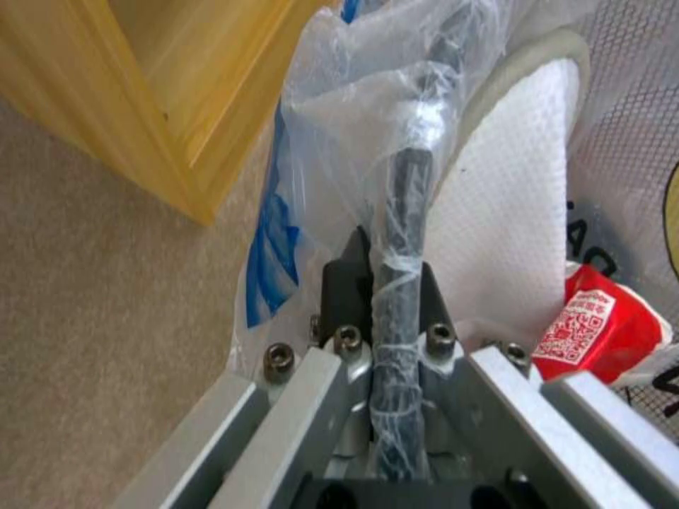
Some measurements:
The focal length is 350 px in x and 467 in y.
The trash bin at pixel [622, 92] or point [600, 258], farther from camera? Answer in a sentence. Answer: It's point [600, 258].
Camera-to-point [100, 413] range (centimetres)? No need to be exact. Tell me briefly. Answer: Looks like 39 centimetres.
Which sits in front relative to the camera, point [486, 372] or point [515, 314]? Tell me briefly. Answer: Point [486, 372], it seems.
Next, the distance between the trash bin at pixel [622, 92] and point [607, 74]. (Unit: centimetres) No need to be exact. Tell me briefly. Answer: Estimated: 1 centimetre.
